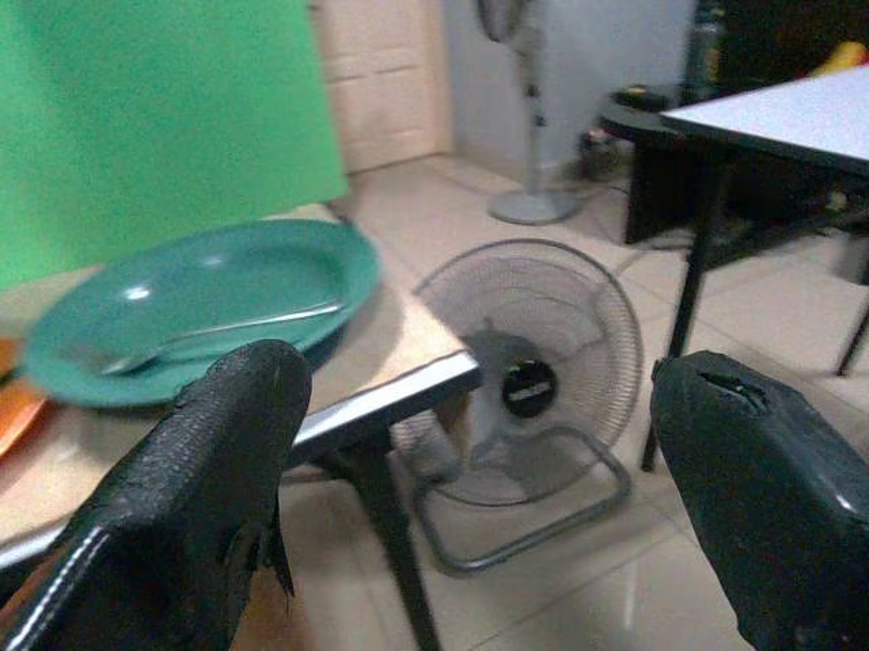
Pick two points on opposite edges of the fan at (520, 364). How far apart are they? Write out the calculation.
Real span ≈ 53.2 cm
Opposite edges: (502, 559), (533, 239)
Apparent span = √((533 − 502)² + (559 − 239)²) = 321 px
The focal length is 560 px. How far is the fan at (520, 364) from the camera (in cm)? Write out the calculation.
Distance = focal length × real span ÷ apparent span = 560 × 53.2 ÷ 321 = 92.8 cm
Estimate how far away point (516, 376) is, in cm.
83.9
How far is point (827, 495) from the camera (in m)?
0.060
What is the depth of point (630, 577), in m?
0.893
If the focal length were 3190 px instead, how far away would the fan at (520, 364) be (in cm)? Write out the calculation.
Distance = focal length × real span ÷ apparent span = 3190 × 53.2 ÷ 321 = 528.7 cm
